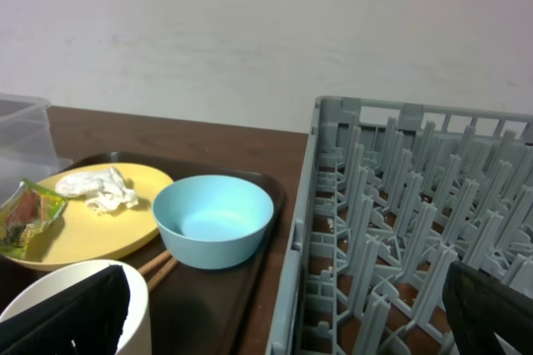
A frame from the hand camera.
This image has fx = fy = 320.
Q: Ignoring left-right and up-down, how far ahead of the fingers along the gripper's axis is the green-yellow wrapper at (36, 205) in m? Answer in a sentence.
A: In the pointing direction, the distance still to close between the jaws and the green-yellow wrapper at (36, 205) is 0.235m.
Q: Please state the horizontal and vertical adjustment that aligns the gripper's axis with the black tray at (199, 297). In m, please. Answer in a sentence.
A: To face the black tray at (199, 297) head-on, the hand should translate 0.071m to the left and 0.144m down.
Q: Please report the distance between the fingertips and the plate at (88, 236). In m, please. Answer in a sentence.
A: The distance separating the plate at (88, 236) from the fingertips is 0.317m.
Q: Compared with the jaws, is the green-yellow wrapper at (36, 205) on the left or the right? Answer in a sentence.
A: With respect to the fingers, the green-yellow wrapper at (36, 205) is located on the left.
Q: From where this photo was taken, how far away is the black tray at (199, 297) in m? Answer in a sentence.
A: Measured from the camera, the black tray at (199, 297) is 0.283m away.
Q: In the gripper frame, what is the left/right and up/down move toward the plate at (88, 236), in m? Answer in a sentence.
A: The sideways and vertical offset from the gripper's axis to the plate at (88, 236) is 0.204m to the left and 0.127m down.
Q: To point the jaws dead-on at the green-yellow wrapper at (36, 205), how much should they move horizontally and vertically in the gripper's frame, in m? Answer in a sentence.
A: In the gripper frame, pointing the fingers straight at the green-yellow wrapper at (36, 205) calls for a shift of 0.274m to the left and 0.106m down.
